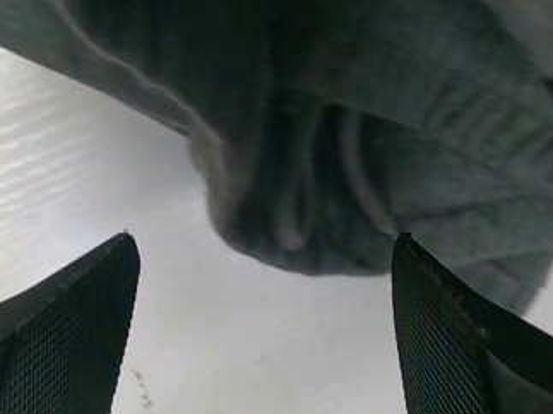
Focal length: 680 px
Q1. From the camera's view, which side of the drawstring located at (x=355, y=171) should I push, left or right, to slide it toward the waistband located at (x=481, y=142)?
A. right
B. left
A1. B. left

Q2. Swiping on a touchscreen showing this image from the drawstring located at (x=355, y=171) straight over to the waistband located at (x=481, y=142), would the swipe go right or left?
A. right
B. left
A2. A. right

